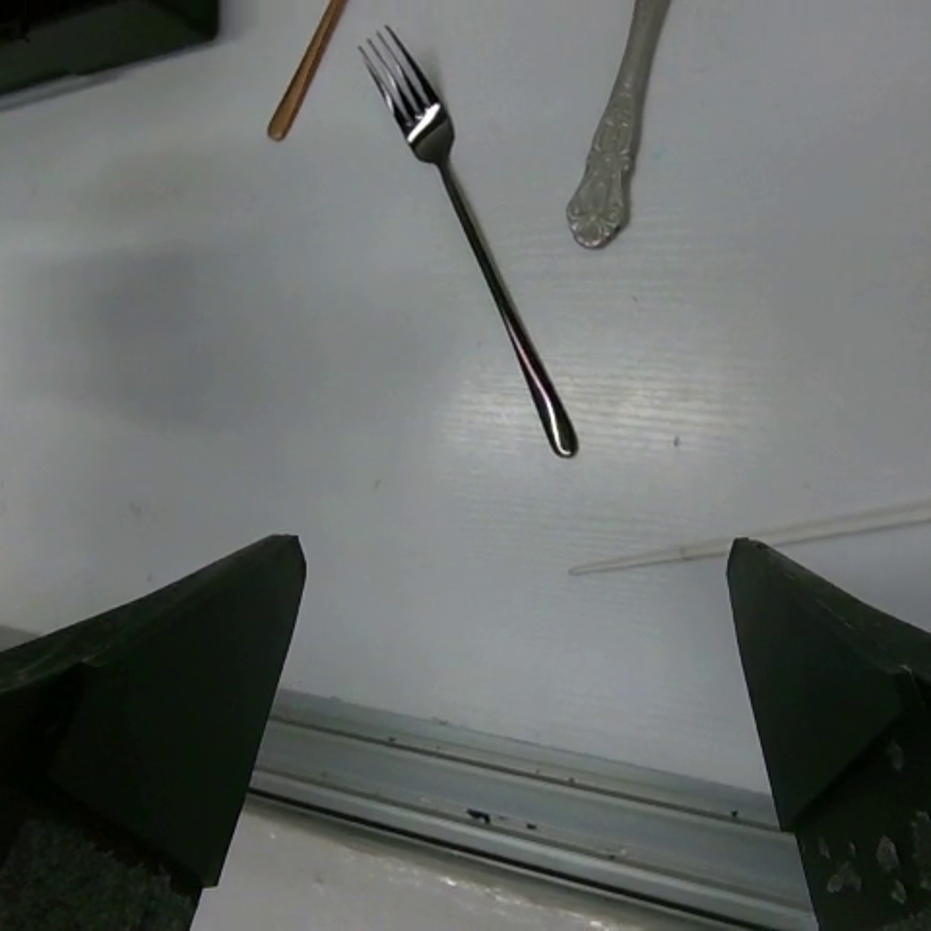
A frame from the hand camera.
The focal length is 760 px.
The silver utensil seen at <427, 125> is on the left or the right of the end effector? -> left
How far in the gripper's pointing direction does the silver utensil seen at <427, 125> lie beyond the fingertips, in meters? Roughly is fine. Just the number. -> 0.26
